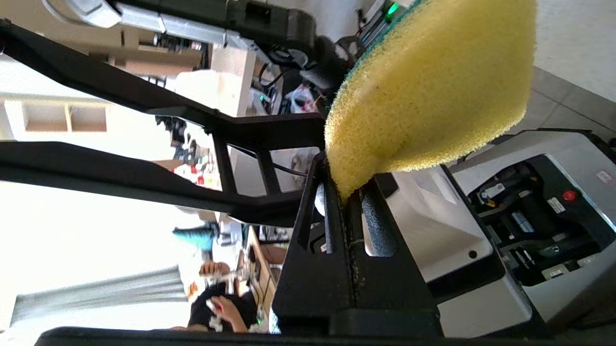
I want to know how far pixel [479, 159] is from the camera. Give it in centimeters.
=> Roughly 102.2 centimeters.
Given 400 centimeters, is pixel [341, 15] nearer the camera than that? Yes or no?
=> yes
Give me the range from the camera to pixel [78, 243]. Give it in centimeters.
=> Looks like 332.3 centimeters.
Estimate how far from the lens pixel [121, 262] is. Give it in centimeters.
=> Estimated at 367.1 centimeters.
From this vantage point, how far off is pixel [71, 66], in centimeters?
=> Estimated at 17.1 centimeters.
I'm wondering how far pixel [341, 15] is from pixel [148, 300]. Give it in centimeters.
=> It's about 380.1 centimeters.
